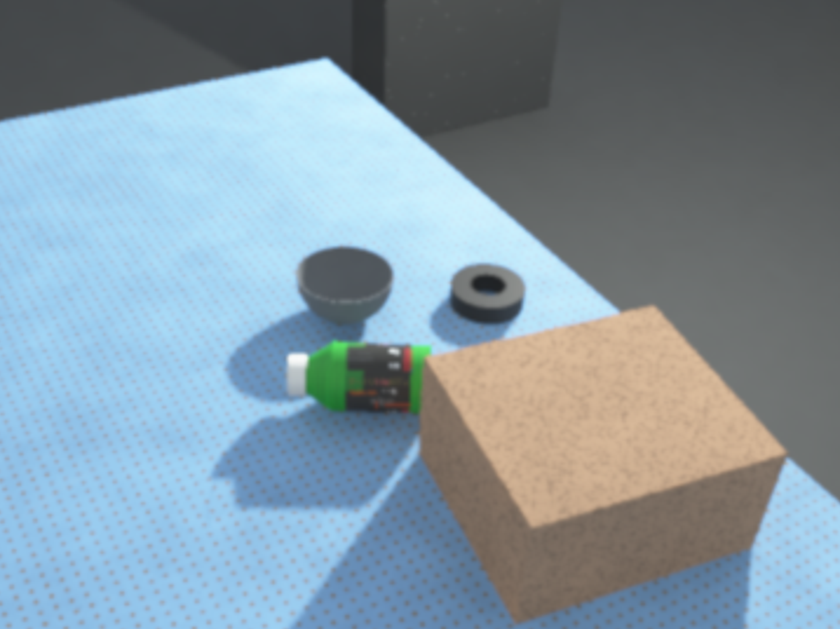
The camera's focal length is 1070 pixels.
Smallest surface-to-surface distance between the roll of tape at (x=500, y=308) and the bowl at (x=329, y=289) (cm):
5.3 cm
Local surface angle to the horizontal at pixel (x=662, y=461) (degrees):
0 degrees
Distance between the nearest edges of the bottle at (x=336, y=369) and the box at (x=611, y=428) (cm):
2.3 cm
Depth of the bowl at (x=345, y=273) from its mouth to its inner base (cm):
3.5 cm
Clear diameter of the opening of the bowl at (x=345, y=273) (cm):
7.9 cm
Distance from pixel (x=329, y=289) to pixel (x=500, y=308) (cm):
15.0 cm
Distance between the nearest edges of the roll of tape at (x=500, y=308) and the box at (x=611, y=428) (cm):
12.3 cm
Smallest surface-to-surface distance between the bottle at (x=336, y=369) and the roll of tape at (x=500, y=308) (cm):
9.1 cm
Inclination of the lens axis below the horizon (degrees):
37 degrees
